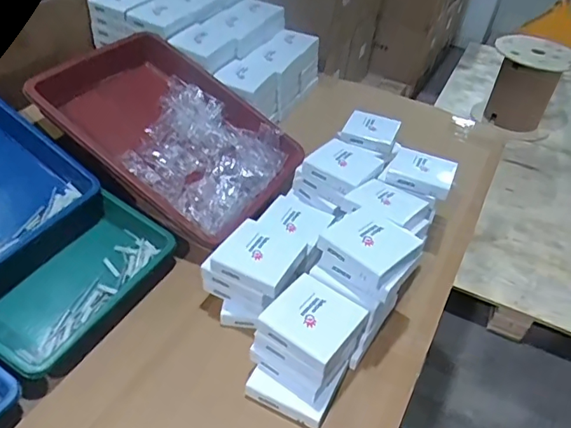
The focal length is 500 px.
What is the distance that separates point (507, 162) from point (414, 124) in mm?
1066

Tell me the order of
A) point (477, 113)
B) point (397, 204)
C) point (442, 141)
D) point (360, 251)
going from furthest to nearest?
point (477, 113)
point (442, 141)
point (397, 204)
point (360, 251)

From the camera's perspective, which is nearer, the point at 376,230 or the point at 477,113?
the point at 376,230

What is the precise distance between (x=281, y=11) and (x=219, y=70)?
19.8 cm

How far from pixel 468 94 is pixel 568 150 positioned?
0.459m

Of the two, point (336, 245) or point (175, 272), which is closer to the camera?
point (336, 245)

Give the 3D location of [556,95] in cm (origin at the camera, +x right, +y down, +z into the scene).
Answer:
(128.2, -56.2, 237.9)

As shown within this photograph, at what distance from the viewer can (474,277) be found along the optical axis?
1.512 metres

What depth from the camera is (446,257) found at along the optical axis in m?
0.686

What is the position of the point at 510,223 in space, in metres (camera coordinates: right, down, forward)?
(0.766, 0.034, 1.713)

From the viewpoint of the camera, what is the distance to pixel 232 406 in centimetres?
54.1

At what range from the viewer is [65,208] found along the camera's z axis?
63.9 centimetres

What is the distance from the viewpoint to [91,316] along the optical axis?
1.885 ft

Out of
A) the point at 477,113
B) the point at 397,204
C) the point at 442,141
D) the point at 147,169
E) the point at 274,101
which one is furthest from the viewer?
the point at 477,113

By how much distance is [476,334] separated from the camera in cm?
150.6

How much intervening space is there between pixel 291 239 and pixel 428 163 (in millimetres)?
227

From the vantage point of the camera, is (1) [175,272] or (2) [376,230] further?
(1) [175,272]

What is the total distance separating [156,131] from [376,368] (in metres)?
0.457

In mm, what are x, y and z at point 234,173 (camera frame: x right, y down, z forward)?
(-76, -62, 760)

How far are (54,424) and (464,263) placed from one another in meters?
1.292

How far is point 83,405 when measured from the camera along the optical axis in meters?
0.520

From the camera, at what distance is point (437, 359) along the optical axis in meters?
1.429

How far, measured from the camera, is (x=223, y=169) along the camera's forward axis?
2.476ft
